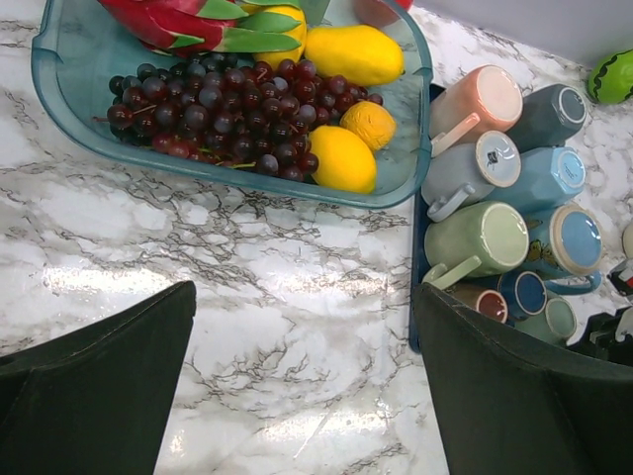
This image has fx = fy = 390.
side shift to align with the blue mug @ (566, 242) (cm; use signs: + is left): -28
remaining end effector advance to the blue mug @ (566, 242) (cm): 19
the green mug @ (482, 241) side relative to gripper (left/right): right
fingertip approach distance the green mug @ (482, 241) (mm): 183
